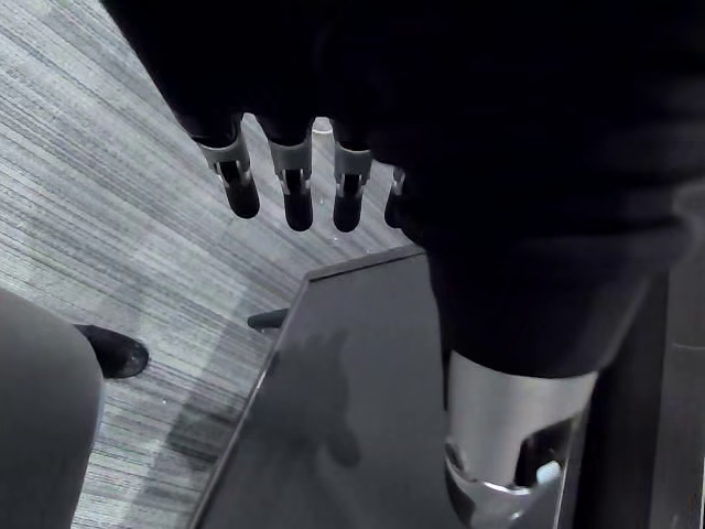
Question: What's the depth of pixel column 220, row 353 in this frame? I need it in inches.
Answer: 24

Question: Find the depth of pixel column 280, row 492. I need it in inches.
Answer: 12

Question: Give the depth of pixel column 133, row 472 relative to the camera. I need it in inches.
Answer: 21

